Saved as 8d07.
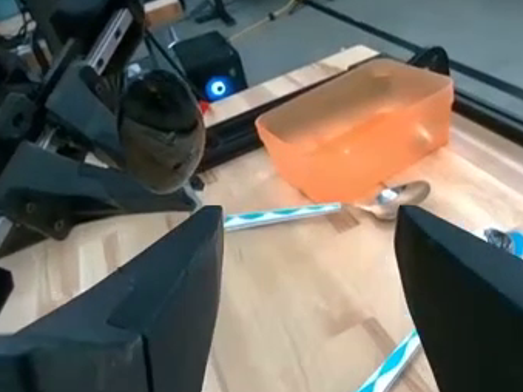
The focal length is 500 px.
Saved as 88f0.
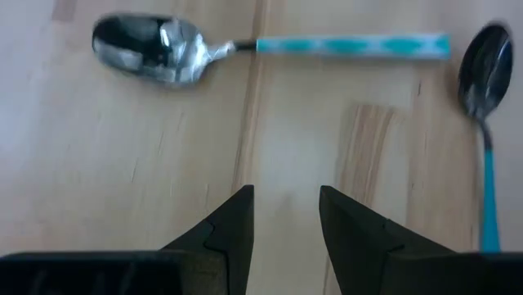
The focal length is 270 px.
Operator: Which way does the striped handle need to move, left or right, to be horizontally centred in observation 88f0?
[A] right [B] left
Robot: [B]
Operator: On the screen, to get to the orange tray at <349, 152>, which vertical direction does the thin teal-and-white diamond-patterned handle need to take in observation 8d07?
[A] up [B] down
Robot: [A]
